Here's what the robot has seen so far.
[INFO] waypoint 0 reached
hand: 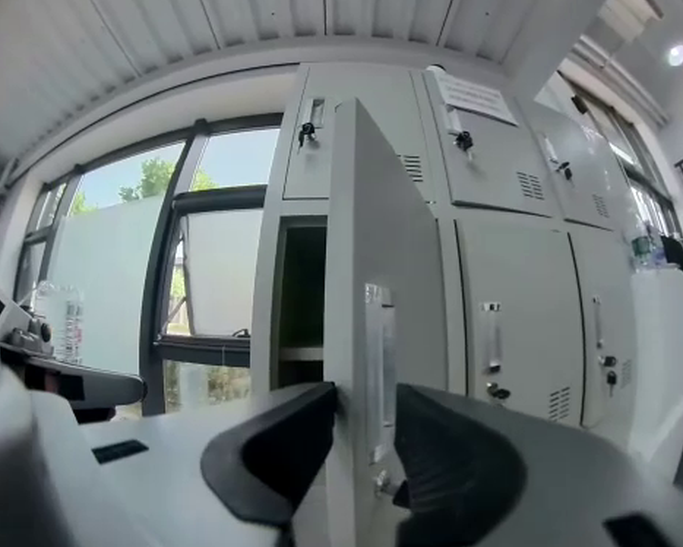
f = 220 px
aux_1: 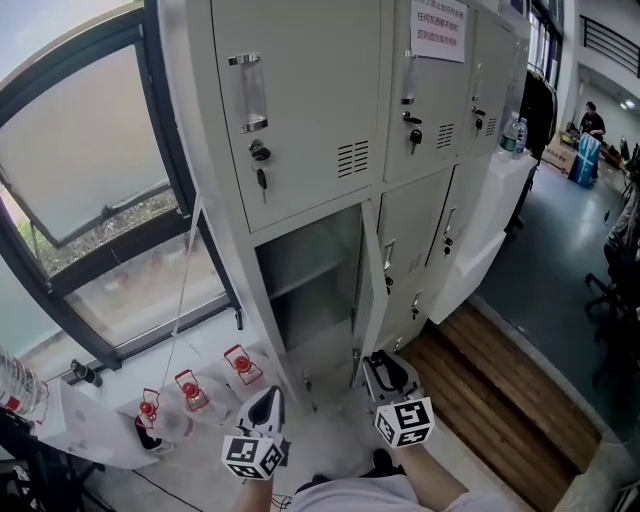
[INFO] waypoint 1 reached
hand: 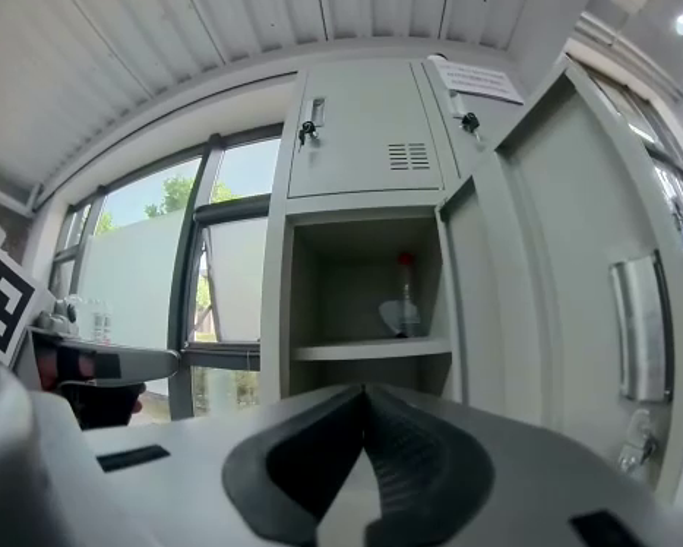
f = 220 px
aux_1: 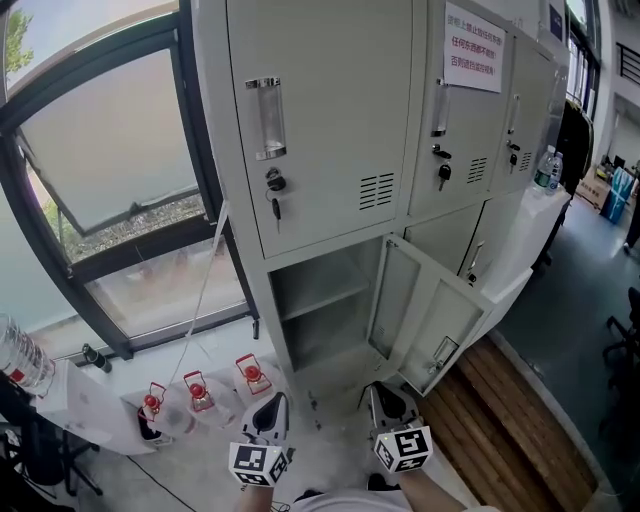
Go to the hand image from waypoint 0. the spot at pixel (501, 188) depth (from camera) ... 35 cm
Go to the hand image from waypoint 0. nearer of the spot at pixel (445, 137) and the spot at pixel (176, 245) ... the spot at pixel (445, 137)
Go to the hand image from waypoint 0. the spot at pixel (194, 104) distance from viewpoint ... 116 cm
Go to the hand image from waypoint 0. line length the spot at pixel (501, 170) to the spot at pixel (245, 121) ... 165 cm
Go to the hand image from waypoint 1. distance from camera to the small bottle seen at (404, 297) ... 59 cm
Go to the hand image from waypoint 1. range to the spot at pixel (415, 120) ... 36 cm
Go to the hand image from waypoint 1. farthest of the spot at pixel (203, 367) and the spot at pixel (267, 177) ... the spot at pixel (267, 177)
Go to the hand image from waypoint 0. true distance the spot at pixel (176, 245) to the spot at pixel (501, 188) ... 153 cm
